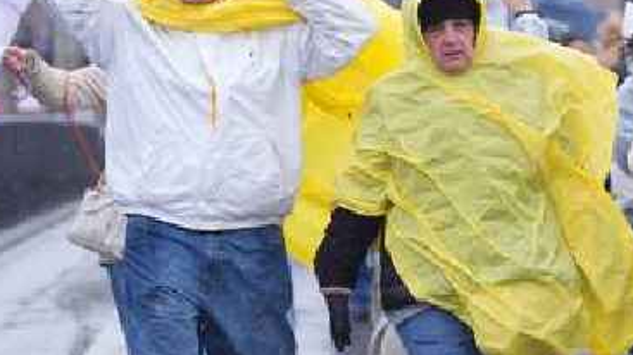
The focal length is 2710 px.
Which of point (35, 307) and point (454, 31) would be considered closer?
point (454, 31)

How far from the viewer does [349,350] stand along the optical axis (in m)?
13.6

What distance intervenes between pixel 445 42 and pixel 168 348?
124cm

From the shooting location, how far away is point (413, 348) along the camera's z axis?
790 centimetres

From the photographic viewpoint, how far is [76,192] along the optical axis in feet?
111

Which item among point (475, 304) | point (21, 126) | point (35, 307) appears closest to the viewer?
point (475, 304)

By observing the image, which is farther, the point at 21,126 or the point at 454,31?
the point at 21,126

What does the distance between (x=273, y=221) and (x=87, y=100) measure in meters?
1.16

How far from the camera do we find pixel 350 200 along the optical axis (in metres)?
8.02

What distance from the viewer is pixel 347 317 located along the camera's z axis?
794 centimetres

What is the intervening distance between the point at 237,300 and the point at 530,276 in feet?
3.03

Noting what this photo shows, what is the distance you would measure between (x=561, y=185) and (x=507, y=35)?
1.55 ft

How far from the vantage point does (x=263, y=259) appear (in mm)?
8206

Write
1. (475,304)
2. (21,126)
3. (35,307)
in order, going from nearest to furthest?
(475,304) → (35,307) → (21,126)

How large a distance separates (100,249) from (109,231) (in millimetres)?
67

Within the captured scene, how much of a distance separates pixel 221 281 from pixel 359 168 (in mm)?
561

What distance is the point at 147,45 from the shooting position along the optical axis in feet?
27.2

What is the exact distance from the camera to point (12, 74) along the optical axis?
899 cm

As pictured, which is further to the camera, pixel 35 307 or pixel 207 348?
pixel 35 307

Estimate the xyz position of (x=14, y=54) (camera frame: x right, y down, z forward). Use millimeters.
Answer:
(-981, -401, 8807)

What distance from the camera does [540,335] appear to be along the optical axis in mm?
7756

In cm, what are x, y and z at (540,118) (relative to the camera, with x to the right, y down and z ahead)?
(65, -17, 786)

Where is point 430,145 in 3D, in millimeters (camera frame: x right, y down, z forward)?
(330, -92, 7835)
